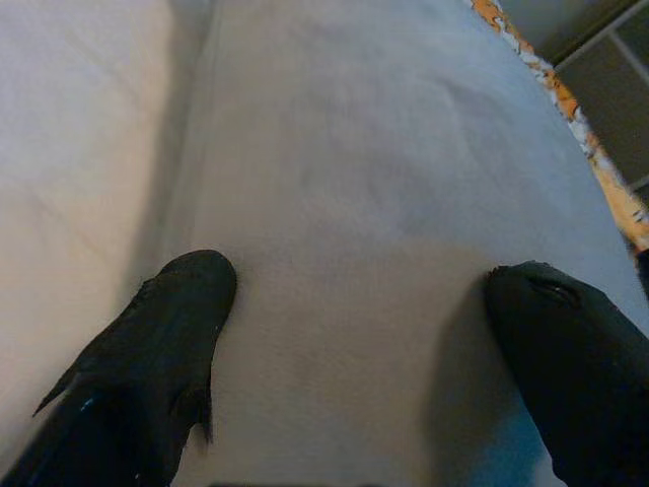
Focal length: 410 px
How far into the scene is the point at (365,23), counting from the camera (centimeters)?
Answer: 16.5 cm
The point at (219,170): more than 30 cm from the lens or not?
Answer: Nope
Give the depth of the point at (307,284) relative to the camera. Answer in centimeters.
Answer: 9.9 cm
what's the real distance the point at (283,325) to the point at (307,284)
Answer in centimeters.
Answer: 1.1 cm
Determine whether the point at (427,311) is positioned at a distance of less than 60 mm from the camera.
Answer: Nope
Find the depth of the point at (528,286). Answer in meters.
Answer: 0.083 m
